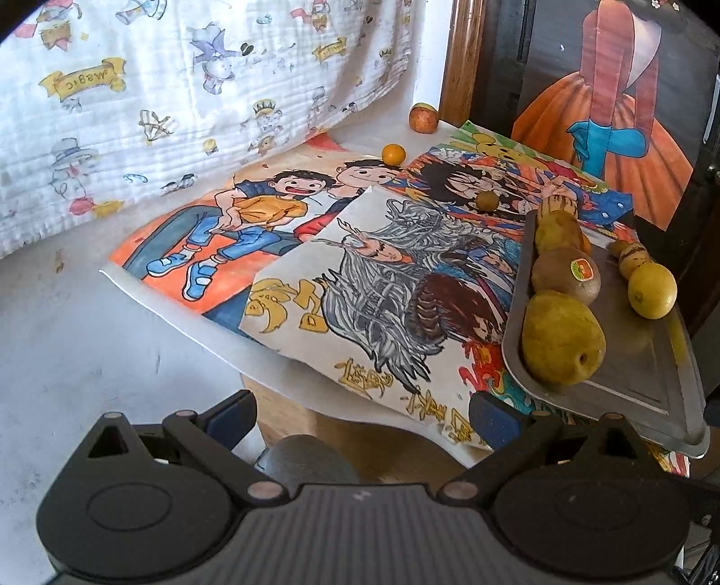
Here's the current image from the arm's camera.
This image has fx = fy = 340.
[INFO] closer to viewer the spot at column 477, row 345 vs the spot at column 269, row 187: the spot at column 477, row 345
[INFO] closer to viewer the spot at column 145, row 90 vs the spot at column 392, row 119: the spot at column 145, row 90
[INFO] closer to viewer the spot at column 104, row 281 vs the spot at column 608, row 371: the spot at column 608, row 371
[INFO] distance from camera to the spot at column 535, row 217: 34.2 centimetres
